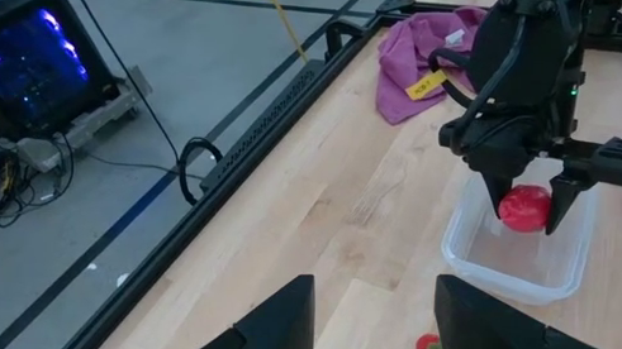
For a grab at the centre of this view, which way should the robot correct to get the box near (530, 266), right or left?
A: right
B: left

A

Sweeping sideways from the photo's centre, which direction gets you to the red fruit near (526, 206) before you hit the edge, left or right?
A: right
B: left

A

